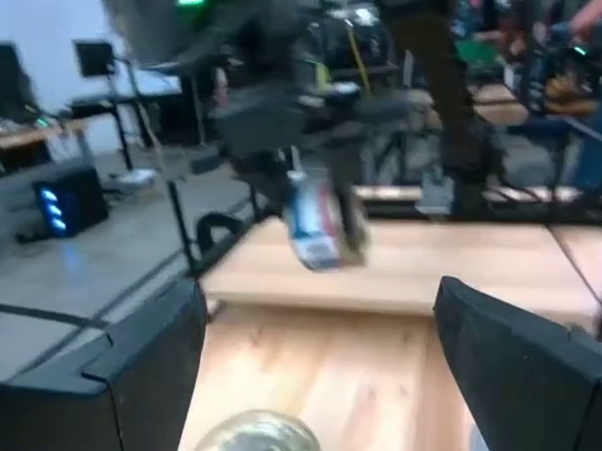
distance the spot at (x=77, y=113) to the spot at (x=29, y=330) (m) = 2.31
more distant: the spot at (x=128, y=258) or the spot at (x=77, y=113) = spot at (x=77, y=113)
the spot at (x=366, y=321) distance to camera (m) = 0.49
